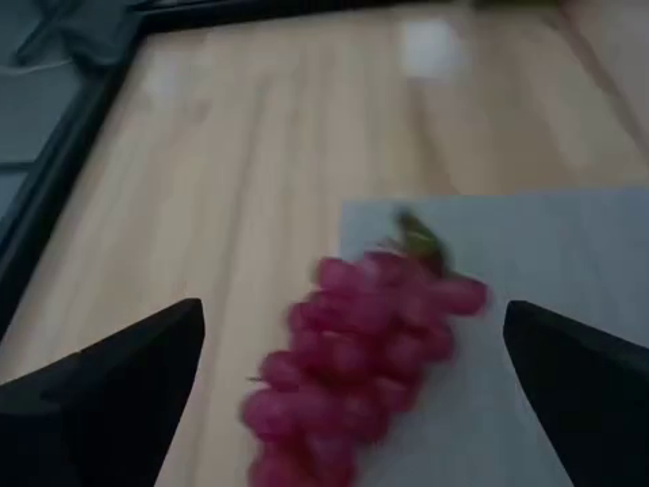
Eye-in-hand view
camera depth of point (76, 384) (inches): 2.4
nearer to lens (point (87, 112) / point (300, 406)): point (300, 406)
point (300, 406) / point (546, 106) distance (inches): 10.7
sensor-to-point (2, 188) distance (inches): 69.5
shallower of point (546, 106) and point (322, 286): point (322, 286)
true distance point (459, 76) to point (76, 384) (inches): 13.8
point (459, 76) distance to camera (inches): 13.5
